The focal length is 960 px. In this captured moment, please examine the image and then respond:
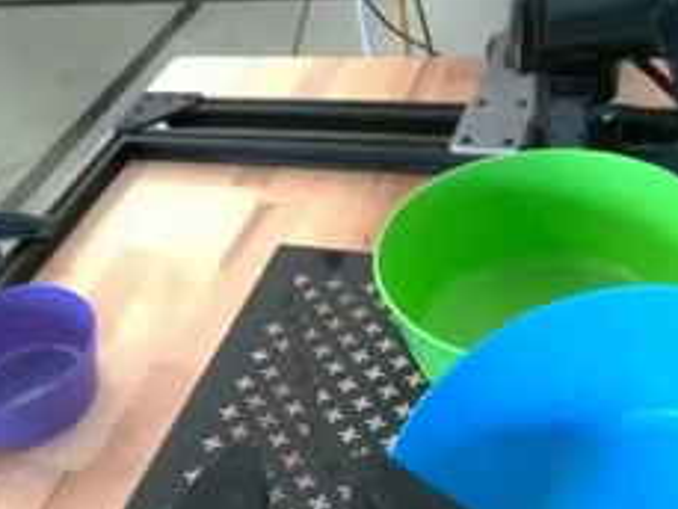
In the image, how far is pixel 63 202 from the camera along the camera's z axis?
29.54 inches

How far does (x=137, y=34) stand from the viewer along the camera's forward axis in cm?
312.4

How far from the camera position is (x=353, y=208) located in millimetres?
715

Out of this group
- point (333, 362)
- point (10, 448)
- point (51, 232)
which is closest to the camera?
point (333, 362)

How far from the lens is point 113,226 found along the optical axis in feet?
2.429

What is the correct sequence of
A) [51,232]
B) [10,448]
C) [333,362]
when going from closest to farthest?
[333,362]
[10,448]
[51,232]

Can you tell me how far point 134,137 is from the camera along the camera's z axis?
817mm

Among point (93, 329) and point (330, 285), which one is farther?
point (93, 329)

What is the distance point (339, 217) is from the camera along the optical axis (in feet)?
2.332

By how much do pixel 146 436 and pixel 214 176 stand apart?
0.277m

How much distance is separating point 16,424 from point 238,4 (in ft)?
9.149

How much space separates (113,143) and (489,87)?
31.1 centimetres

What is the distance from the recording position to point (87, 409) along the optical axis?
0.585 metres

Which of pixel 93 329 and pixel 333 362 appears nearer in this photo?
pixel 333 362

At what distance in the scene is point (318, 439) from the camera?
344 millimetres

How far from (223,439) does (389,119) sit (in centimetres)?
48.1

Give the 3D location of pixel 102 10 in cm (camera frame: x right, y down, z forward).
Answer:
(-82.8, -84.6, 331.9)

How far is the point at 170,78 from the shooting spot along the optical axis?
925 millimetres

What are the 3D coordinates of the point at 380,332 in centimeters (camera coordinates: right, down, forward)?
(1.5, 3.2, 38.5)

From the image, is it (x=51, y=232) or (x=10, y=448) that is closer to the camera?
(x=10, y=448)

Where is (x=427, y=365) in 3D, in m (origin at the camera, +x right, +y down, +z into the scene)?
(0.029, 0.038, 0.327)

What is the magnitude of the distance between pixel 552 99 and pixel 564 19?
0.103 metres

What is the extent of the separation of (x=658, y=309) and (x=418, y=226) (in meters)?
0.127
